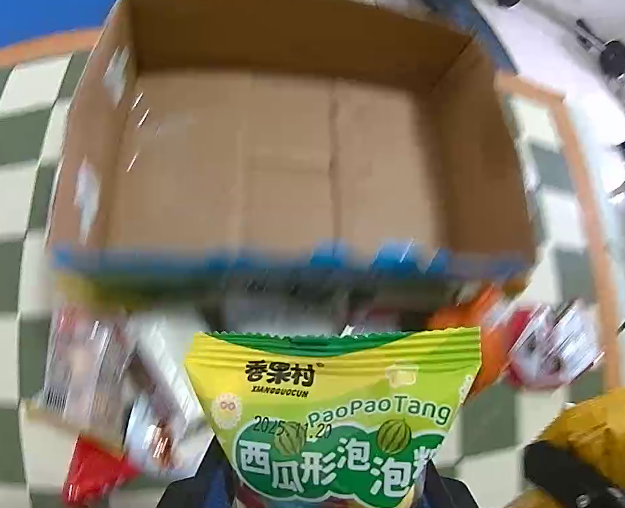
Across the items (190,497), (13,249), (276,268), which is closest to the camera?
(190,497)

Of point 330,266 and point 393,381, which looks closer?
point 393,381

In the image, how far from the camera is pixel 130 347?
0.268 m

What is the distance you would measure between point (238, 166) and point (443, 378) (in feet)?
0.970

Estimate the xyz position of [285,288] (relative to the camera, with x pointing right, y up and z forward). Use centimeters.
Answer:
(-1.9, -2.5, 29.1)

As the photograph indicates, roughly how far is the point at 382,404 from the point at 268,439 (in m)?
0.026

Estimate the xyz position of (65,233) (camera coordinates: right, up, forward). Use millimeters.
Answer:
(-151, 20, 219)

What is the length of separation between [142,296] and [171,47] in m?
0.236

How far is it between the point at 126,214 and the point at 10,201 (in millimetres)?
125

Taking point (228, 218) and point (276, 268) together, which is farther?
point (228, 218)

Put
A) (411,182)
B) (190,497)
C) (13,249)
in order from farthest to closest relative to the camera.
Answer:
(411,182) > (13,249) > (190,497)

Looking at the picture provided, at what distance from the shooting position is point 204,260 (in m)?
0.217

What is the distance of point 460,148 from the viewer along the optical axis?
0.367 meters

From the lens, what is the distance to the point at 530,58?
1.654m

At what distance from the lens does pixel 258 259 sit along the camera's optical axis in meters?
0.219

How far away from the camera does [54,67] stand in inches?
13.68

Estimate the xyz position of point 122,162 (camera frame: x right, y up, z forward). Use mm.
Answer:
(-163, 86, 323)

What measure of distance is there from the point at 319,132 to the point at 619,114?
2421 mm

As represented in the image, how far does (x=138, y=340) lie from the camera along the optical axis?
0.879ft

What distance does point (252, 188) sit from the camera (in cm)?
34.0

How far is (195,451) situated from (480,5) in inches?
88.75

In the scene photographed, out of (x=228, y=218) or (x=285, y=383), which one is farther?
(x=228, y=218)

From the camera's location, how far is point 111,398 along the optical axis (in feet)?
0.855
